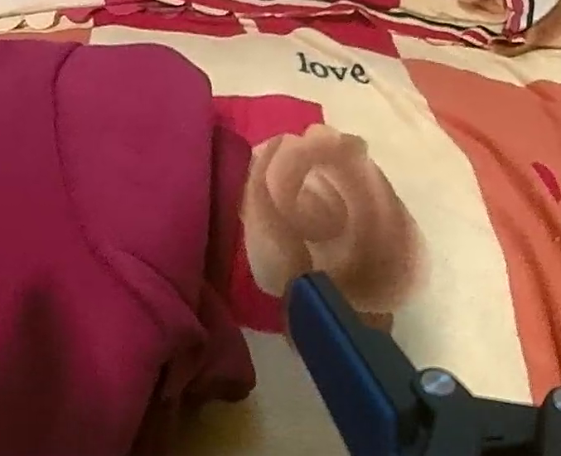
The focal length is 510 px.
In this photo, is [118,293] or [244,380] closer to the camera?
[118,293]

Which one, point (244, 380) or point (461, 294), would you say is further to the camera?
point (461, 294)

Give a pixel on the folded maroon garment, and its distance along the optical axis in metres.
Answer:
[7,235], 0.155 metres

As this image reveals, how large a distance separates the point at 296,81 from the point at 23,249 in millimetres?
232

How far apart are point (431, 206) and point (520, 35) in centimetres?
24.1

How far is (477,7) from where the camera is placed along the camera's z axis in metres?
0.427

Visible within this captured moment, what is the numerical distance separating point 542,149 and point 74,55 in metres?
0.304

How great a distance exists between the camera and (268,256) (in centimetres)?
23.7

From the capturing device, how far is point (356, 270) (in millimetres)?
240

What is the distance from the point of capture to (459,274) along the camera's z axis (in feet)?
0.798

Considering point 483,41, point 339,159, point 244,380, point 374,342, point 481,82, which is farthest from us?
point 483,41

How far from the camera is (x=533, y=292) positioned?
0.785 feet

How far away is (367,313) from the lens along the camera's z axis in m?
0.227

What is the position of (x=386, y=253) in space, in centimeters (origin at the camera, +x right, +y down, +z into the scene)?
(5.3, 1.3, 24.8)

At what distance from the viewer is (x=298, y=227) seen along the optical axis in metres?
0.251

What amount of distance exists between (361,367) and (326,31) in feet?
1.158

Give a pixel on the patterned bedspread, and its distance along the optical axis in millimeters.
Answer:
(505, 152), 303 millimeters

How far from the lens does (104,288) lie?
15.4cm

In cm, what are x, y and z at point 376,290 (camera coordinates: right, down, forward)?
(4.6, 2.9, 23.4)
